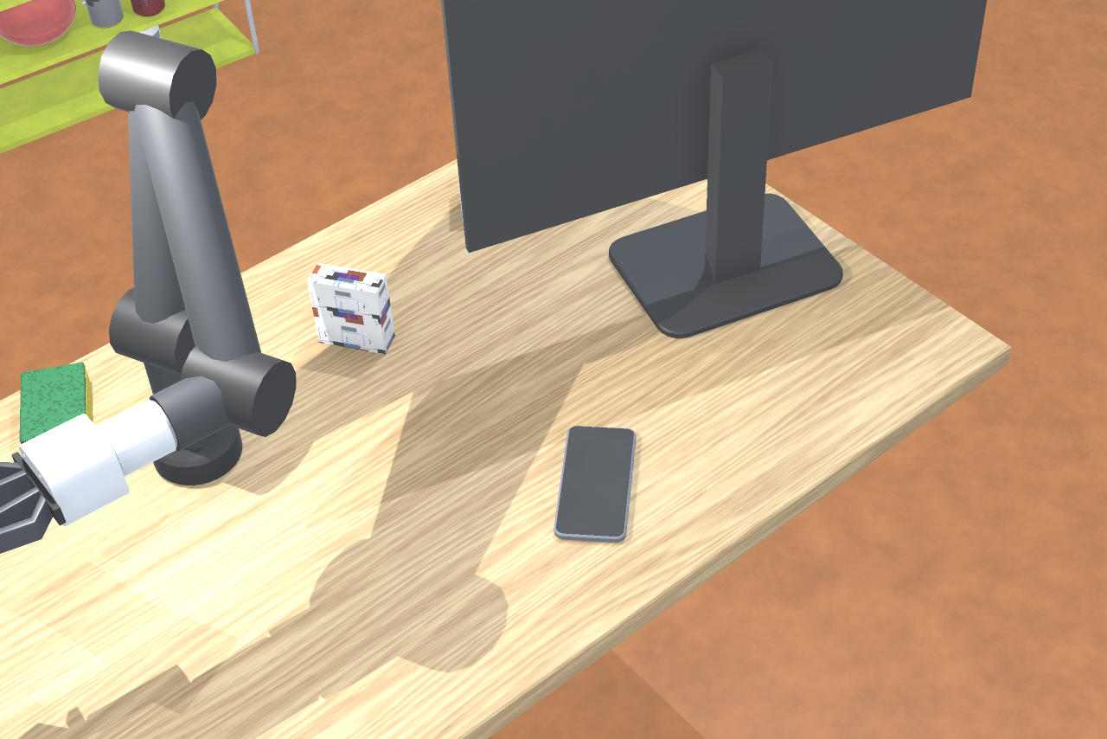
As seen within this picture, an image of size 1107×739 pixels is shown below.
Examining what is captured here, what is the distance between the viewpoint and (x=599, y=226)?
6.312 ft

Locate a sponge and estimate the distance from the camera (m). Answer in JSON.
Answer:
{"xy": [53, 398], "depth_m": 1.712}

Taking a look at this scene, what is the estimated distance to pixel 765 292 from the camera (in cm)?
182.2

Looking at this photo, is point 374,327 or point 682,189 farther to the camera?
point 682,189

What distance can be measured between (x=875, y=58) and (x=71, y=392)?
88.8 centimetres

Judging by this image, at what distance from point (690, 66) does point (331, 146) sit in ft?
6.03

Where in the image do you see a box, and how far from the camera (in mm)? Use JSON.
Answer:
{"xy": [351, 308], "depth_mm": 1755}

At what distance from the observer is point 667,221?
192.6 centimetres

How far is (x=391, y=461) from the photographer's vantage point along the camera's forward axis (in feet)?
5.53

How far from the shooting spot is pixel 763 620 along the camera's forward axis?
253.9 centimetres

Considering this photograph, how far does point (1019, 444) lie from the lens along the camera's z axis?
2764 mm

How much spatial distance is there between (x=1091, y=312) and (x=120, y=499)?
1904 mm

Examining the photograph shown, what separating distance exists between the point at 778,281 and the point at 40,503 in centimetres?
83.5

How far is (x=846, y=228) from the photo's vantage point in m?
3.15

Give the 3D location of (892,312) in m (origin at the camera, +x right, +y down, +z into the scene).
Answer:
(0.361, -0.060, 1.806)

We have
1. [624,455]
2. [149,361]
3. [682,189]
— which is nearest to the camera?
[149,361]

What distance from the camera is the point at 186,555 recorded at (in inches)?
63.41

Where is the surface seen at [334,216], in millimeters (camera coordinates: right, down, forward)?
(-418, -291, 3238)
